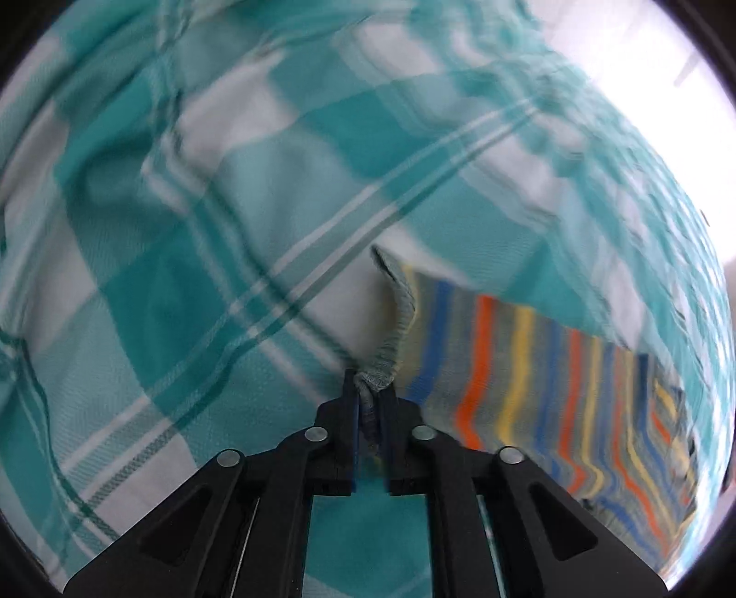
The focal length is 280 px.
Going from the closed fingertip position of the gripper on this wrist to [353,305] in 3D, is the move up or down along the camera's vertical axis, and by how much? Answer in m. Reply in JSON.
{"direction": "up", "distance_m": 0.035}

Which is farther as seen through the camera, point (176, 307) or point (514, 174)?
point (514, 174)

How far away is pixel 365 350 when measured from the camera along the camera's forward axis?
125 mm

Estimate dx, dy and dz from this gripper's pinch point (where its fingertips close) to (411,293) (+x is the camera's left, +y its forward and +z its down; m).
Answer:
(-0.023, 0.002, -0.040)

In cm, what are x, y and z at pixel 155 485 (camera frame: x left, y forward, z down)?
(9.5, 8.3, 8.2)

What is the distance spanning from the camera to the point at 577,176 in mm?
205

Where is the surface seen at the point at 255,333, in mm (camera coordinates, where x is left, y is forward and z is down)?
(47, 115, 12)

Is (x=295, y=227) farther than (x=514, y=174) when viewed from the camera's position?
No

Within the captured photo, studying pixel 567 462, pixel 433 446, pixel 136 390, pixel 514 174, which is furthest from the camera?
pixel 514 174

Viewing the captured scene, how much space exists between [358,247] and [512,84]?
329 mm

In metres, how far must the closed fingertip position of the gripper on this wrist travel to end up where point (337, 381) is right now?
0.02

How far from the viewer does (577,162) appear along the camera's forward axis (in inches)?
8.57

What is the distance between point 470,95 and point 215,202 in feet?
0.75

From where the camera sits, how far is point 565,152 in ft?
0.71

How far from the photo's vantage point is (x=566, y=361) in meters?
0.14

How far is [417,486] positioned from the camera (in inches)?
2.45

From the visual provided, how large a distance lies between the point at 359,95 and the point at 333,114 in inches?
1.04

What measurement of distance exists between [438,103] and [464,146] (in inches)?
1.74

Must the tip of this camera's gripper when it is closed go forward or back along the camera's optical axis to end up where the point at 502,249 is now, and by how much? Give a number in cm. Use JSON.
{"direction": "forward", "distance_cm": 2.3}

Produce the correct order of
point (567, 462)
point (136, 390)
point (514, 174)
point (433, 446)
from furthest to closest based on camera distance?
point (514, 174), point (567, 462), point (136, 390), point (433, 446)

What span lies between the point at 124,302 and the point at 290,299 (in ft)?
0.28

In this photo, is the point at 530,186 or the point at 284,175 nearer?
the point at 284,175

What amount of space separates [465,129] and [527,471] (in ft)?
0.70

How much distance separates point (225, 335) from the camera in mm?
111

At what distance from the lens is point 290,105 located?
0.432ft

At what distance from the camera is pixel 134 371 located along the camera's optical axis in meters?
0.10

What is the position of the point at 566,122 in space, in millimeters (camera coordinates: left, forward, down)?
(-285, 259, -257)
